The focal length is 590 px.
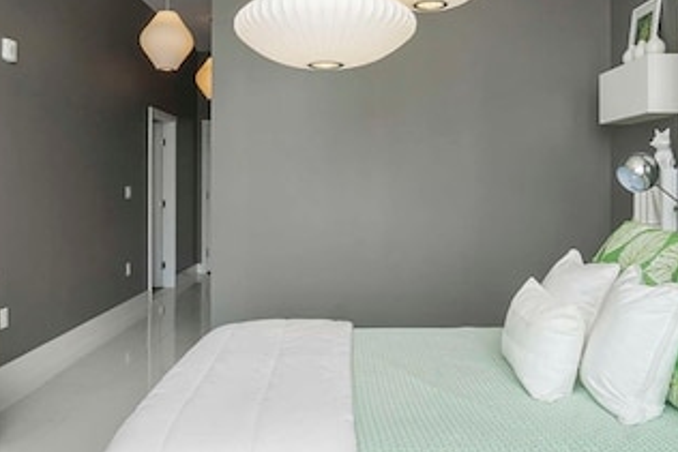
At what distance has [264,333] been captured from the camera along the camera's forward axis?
2400mm

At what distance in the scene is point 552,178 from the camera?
349 centimetres

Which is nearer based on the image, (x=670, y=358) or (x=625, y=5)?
(x=670, y=358)

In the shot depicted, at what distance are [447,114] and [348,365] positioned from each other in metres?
1.95

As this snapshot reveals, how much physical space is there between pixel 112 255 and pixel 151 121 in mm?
1540

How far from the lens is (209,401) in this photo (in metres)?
1.65

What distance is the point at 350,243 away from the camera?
11.6ft

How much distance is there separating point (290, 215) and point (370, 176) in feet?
1.72

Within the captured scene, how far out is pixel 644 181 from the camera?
229 cm

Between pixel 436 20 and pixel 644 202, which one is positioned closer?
pixel 644 202

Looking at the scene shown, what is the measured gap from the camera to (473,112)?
3.47 m

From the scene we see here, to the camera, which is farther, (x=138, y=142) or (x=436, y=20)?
(x=138, y=142)

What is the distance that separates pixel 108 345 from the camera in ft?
14.8

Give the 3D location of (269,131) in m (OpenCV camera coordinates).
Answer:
(-0.42, -0.57, 3.47)

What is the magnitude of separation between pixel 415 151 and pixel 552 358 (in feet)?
6.51

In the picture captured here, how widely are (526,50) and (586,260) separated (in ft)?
4.26

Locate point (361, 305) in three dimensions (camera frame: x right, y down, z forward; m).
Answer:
(0.13, 0.46, 3.55)

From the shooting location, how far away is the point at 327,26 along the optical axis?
165 centimetres

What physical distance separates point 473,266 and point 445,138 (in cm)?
78

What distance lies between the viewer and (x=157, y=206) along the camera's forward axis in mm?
6590

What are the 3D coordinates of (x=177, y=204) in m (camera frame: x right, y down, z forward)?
(-1.91, -0.28, 6.94)

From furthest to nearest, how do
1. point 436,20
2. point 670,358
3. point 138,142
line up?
1. point 138,142
2. point 436,20
3. point 670,358

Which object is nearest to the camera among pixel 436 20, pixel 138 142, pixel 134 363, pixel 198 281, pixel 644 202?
pixel 644 202
